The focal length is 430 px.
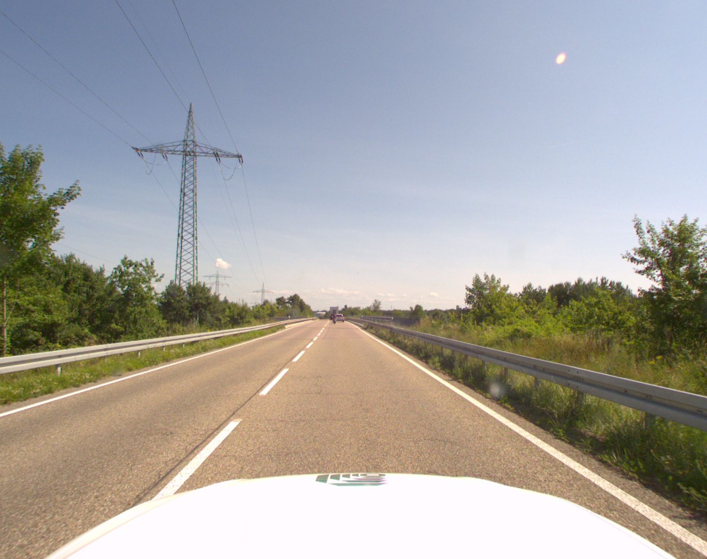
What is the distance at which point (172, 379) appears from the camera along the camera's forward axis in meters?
10.4

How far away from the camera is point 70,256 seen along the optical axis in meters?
26.5

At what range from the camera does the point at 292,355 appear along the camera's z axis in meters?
16.6

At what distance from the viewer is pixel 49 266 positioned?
14241 millimetres

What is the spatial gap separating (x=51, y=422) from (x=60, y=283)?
22.5 m

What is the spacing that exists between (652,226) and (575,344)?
4.78 metres

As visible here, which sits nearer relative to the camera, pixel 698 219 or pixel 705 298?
pixel 705 298

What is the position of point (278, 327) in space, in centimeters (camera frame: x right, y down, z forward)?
(-751, 472, 4207)

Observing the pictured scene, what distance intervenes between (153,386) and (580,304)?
17.6 m

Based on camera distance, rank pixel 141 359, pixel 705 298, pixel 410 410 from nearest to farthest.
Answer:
pixel 410 410 → pixel 705 298 → pixel 141 359

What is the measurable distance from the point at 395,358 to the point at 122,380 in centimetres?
828

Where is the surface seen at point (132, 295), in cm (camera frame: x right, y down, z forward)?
(-1271, 96, 2431)

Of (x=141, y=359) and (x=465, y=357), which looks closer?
(x=465, y=357)

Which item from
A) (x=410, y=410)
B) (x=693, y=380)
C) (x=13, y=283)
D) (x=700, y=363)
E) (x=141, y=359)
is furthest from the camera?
(x=13, y=283)

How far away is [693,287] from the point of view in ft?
37.2

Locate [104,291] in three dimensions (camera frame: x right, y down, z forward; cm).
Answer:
(-1772, 90, 3013)

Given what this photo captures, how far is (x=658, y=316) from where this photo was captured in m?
13.0

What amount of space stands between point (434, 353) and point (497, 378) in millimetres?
4574

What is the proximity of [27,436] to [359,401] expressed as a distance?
480 centimetres

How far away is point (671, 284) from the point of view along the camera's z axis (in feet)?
45.2

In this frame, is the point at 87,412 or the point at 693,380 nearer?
the point at 87,412

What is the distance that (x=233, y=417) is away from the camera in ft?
21.1

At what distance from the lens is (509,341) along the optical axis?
50.8ft
